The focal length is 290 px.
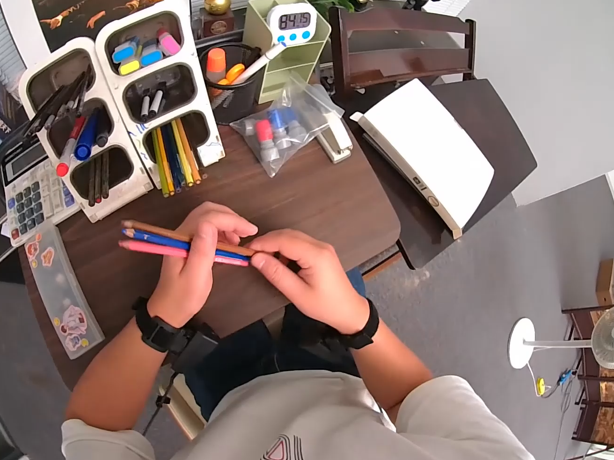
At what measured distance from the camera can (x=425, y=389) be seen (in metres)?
0.33

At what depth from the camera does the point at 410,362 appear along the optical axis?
0.37m

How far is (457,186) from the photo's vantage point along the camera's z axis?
1.857 feet

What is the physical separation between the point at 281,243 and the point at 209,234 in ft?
0.29

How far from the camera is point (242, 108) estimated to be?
0.41 metres

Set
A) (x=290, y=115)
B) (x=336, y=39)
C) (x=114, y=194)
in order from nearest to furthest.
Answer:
1. (x=114, y=194)
2. (x=290, y=115)
3. (x=336, y=39)

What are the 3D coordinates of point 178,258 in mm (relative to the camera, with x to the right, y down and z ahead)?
(-124, 27, 257)

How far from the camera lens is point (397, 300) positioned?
1.22 meters

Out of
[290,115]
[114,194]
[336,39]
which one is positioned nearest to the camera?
[114,194]

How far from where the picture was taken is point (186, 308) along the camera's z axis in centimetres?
26.9

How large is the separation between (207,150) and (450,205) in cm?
48.0

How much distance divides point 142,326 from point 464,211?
61.2 centimetres

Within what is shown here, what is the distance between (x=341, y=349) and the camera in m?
0.34

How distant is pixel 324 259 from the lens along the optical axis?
12.35 inches

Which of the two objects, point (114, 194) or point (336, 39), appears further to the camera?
point (336, 39)

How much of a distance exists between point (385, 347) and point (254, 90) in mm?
427

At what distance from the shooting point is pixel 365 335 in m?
0.32

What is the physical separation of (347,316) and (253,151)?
257 mm

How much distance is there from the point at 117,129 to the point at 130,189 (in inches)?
3.39

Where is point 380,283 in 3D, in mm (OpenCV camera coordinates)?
(323, 236, 1216)

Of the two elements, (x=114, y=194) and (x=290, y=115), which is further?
(x=290, y=115)

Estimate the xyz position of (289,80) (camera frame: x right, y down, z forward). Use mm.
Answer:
(-27, -230, 399)
